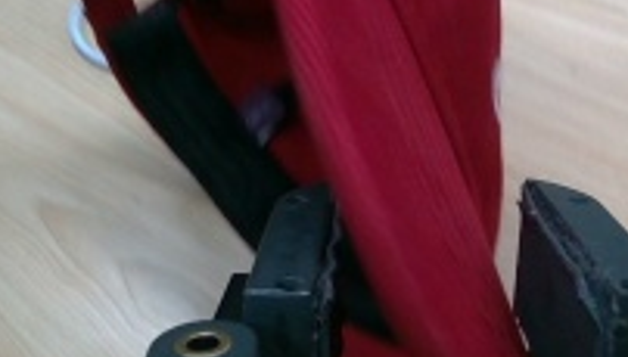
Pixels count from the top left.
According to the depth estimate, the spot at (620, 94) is 309 millimeters from the camera.
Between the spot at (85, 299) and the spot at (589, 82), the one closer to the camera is the spot at (85, 299).
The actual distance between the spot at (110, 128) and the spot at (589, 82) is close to 231 millimeters.
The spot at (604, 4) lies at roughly 362 millimeters from the camera.
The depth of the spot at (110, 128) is 330 millimeters.
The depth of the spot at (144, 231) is 281 millimeters.
